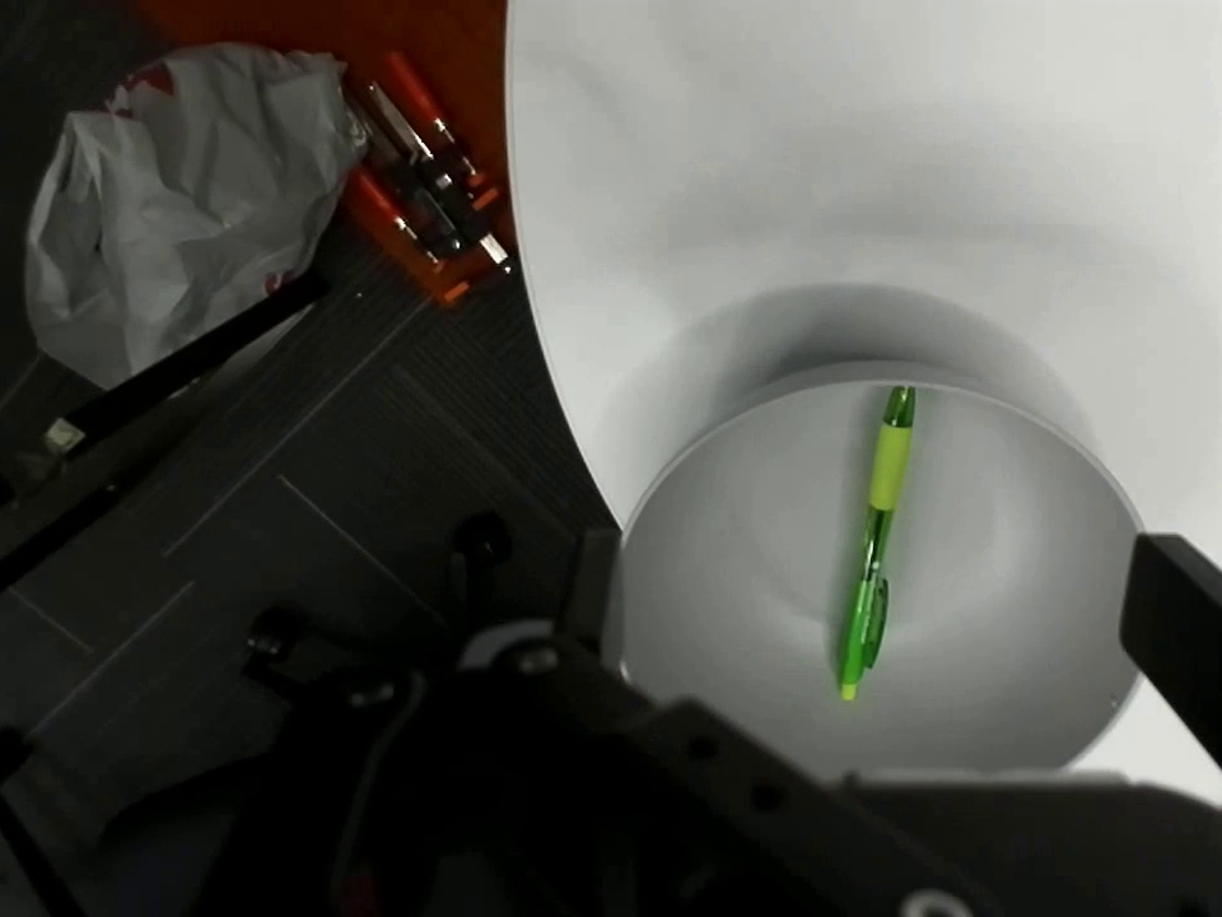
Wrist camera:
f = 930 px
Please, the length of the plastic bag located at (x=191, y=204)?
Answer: 13.3 in.
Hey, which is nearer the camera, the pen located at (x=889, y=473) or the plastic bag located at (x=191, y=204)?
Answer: The pen.
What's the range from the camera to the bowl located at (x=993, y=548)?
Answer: 13.5 in.
